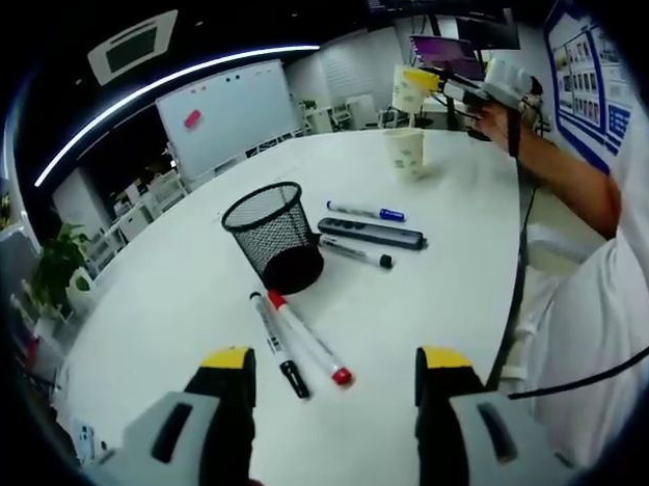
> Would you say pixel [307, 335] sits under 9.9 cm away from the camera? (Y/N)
N
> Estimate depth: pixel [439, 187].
33.2 cm
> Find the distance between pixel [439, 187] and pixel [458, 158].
17.6 cm
